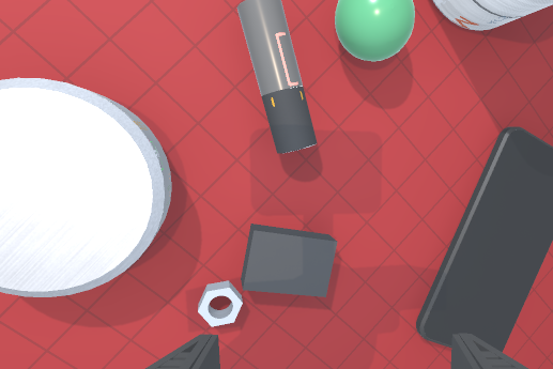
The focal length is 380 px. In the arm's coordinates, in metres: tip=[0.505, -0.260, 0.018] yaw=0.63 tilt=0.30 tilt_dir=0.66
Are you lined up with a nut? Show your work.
Nut: at (224, 313)
Spot straight below the gripper: (290, 274)
Gap right in the picture ≈ -0.033 m
Gap up in the picture ≈ -0.022 m
Picture right, in the arm's axes = (cos(yaw), sin(yaw)) = (cos(0.63), sin(0.63)) = (0.808, 0.589)
Picture up, in the arm's axes = (-sin(yaw), cos(yaw)) = (-0.589, 0.808)
Move = gap right × picture right + gap up × picture up = -0.033 × (0.808, 0.589) + (-0.022) × (-0.589, 0.808) = (-0.014, -0.037) m
Goal = tip + move = (0.505, -0.260) + (-0.014, -0.037) = (0.491, -0.297) m
Distance to move = √((-0.014)² + (-0.037)²) = 0.040 m
Lined up (within 0.02 m)? 0.040 ≥ 0.02, so no
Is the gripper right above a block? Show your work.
Block: at (288, 261)
Spot straight below the gripper: (290, 274)
Gap right in the picture ≈ 0.000 m
Gap up in the picture ≈ 0.006 m
Picture right, in the arm's axes = (cos(yaw), sin(yaw)) = (cos(0.63), sin(0.63)) = (0.808, 0.589)
Picture up, in the arm's axes = (-sin(yaw), cos(yaw)) = (-0.589, 0.808)
Move = gap right × picture right + gap up × picture up = 0.000 × (0.808, 0.589) + 0.006 × (-0.589, 0.808) = (-0.004, 0.005) m
Goal = tip + move = (0.505, -0.260) + (-0.004, 0.005) = (0.501, -0.255) m
Distance to move = √((-0.004)² + 0.005²) = 0.006 m
Lined up (within 0.02 m)? 0.006 < 0.02, so yes
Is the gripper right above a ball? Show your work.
Ball: at (374, 17)
Spot straight below the gripper: (290, 274)
Gap right in the picture ≈ 0.037 m
Gap up in the picture ≈ 0.122 m
Picture right, in the arm's axes = (cos(yaw), sin(yaw)) = (cos(0.63), sin(0.63)) = (0.808, 0.589)
Picture up, in the arm's axes = (-sin(yaw), cos(yaw)) = (-0.589, 0.808)
Move = gap right × picture right + gap up × picture up = 0.037 × (0.808, 0.589) + 0.122 × (-0.589, 0.808) = (-0.042, 0.120) m
Goal = tip + move = (0.505, -0.260) + (-0.042, 0.120) = (0.463, -0.140) m
Distance to move = √((-0.042)² + 0.120²) = 0.127 m
Lined up (within 0.02 m)? 0.127 ≥ 0.02, so no
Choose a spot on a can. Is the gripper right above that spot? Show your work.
Can: at (48, 187)
Spot straight below the gripper: (290, 274)
Gap right in the picture ≈ -0.094 m
Gap up in the picture ≈ 0.051 m
Picture right, in the arm's axes = (cos(yaw), sin(yaw)) = (cos(0.63), sin(0.63)) = (0.808, 0.589)
Picture up, in the arm's axes = (-sin(yaw), cos(yaw)) = (-0.589, 0.808)
Move = gap right × picture right + gap up × picture up = -0.094 × (0.808, 0.589) + 0.051 × (-0.589, 0.808) = (-0.106, -0.014) m
Goal = tip + move = (0.505, -0.260) + (-0.106, -0.014) = (0.399, -0.274) m
Distance to move = √((-0.106)² + (-0.014)²) = 0.107 m
Lined up (within 0.02 m)? 0.107 ≥ 0.02, so no
